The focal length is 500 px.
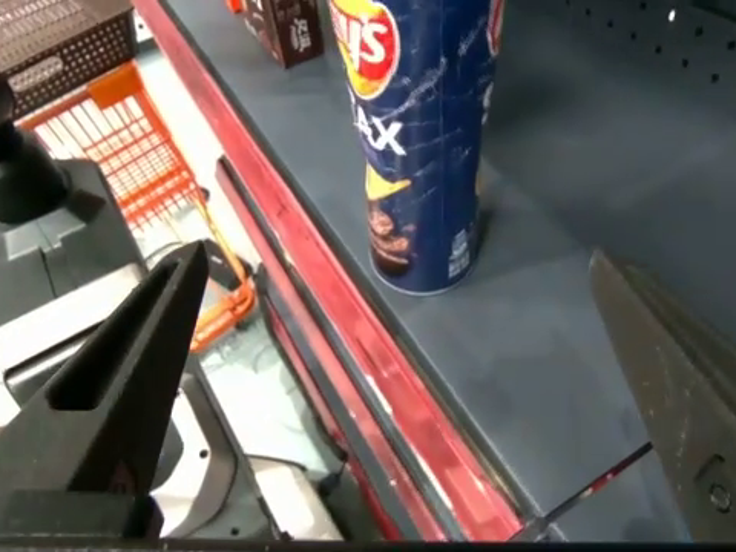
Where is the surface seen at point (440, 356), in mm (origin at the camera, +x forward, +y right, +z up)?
(288, 42, -46)

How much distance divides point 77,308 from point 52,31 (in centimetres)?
43.7

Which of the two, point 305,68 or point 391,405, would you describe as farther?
point 305,68

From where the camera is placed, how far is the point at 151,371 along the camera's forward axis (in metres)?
0.090

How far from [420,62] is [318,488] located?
1148 millimetres

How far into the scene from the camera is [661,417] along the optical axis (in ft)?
0.304

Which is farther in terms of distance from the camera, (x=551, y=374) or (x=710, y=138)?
(x=710, y=138)

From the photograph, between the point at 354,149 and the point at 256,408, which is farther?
the point at 256,408

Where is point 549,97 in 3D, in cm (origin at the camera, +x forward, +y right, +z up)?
(39.5, 14.4, 14.2)

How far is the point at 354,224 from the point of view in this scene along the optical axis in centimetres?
34.4

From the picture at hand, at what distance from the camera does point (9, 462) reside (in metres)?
0.068

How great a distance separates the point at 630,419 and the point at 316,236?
220mm

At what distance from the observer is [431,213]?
0.799ft

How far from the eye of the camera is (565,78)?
40.6 cm

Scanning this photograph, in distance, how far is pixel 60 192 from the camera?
521 mm

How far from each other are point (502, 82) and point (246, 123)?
0.216 m

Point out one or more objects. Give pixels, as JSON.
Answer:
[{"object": "orange cart basket", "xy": [109, 138]}, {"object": "red shelf lip", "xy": [338, 353]}]

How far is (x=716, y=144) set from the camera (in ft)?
1.147
